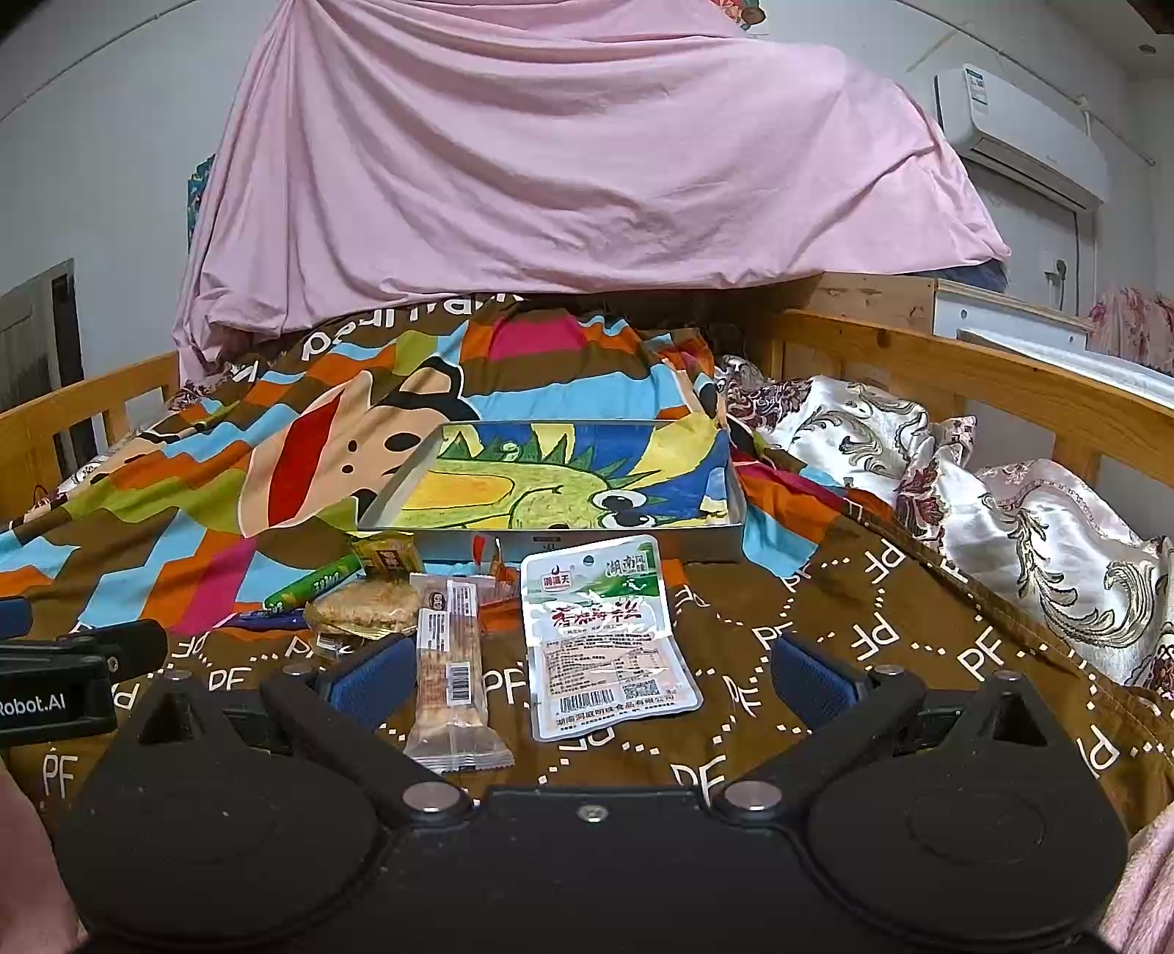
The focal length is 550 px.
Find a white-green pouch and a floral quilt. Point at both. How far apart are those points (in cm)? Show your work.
White-green pouch: at (606, 635), depth ≈ 35.3 cm
Floral quilt: at (1028, 514), depth ≈ 28.8 cm
Difference across the image ≈ 29.8 cm
Depth difference = 35.3 - 28.8 = 6.5 cm
Total distance = √(difference across the image² + depth difference²) = √(29.8² + 6.5²) = 30.5 cm
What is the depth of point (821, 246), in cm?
74.1
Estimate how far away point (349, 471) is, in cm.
60.8
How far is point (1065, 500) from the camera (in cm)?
27.6
